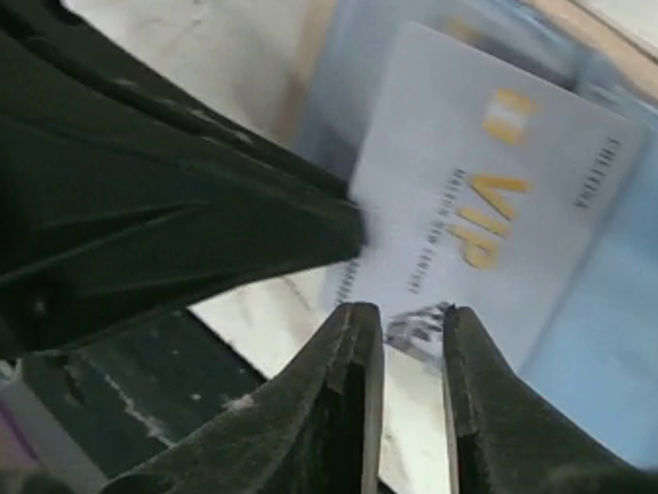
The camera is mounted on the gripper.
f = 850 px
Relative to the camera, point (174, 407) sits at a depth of 35.6 cm.
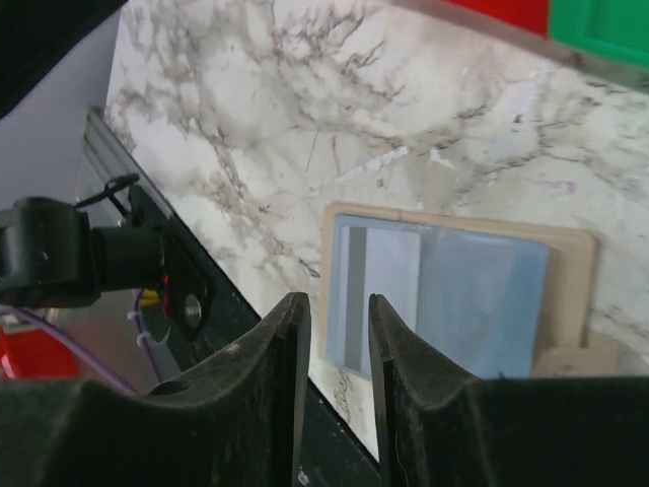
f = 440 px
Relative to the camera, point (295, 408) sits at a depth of 11.3 cm.
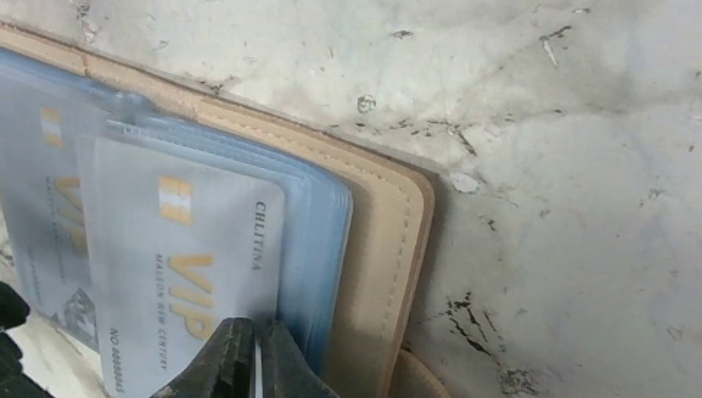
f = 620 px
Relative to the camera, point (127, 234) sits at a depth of 15.7 cm.
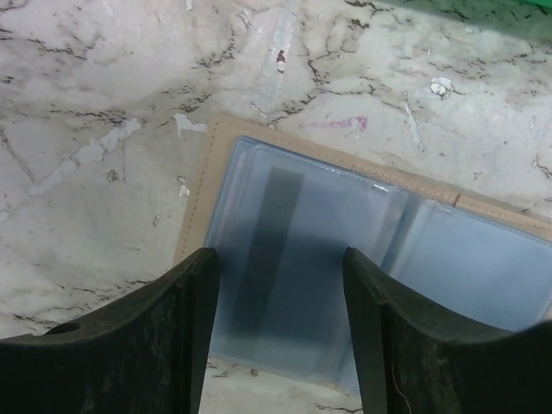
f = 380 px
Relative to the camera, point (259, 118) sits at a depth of 14.8 cm.
